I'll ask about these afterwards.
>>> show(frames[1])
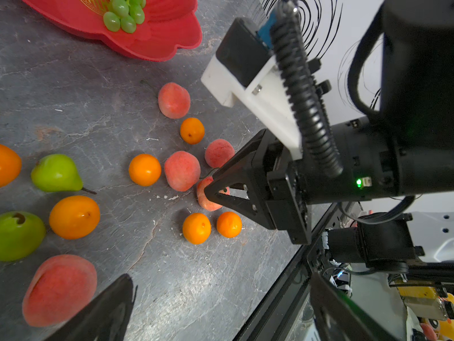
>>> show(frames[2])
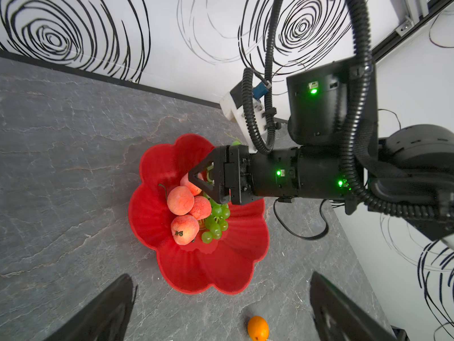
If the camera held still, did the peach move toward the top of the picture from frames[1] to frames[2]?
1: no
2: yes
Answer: 1
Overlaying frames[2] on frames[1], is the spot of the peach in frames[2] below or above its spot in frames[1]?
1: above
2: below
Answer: 2
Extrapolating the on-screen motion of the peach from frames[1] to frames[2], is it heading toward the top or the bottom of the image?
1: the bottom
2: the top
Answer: 1
